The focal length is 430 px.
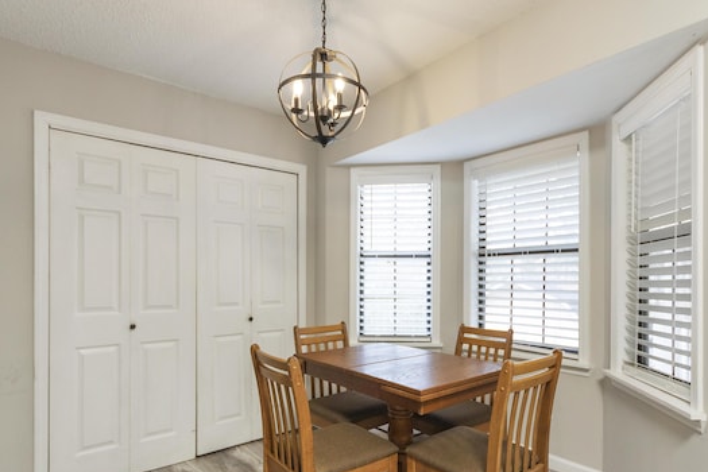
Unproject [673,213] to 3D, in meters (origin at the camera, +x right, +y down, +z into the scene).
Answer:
(1.50, -0.10, 1.94)

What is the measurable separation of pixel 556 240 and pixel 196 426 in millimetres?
2844

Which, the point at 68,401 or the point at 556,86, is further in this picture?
the point at 68,401

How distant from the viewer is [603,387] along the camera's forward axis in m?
2.50

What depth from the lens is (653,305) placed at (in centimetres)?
206

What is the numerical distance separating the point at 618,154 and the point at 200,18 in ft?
7.87

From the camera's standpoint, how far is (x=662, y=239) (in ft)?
6.62

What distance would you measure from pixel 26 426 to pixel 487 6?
11.1ft

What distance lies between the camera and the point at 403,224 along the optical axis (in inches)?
145

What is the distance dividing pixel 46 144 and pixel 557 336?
3390 mm

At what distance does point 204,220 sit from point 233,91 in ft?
3.17

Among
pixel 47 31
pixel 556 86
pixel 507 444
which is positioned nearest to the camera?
pixel 507 444

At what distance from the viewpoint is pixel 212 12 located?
2.29 m

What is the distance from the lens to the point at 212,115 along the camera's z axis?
3.33 metres

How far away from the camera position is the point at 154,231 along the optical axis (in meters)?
3.01

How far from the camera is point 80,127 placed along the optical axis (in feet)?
9.07

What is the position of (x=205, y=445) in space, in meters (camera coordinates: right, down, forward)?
(-1.07, 1.52, 3.12)

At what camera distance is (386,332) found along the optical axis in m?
3.65

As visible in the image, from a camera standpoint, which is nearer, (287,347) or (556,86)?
(556,86)

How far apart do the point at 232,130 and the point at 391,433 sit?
249 centimetres

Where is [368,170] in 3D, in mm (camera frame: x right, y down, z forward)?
(136, -562, 3755)

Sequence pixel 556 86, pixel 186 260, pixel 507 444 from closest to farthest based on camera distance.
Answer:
pixel 507 444 → pixel 556 86 → pixel 186 260

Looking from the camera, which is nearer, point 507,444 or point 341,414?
point 507,444
